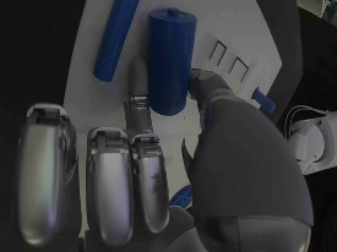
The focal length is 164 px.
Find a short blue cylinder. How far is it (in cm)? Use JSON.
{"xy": [169, 59], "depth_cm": 10.7}
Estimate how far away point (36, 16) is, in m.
0.07
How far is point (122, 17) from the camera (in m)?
0.09
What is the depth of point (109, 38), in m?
0.09
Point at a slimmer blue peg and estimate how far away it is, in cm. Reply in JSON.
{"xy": [118, 31], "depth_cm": 9.1}
